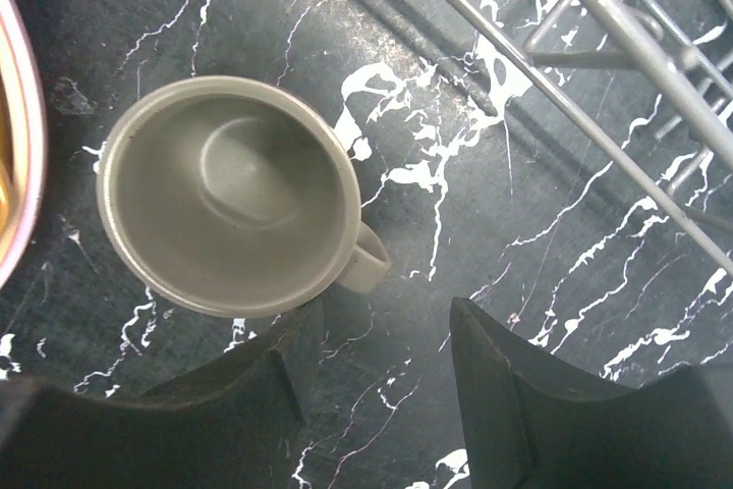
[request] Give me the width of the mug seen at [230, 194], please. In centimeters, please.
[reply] 6.5 cm.
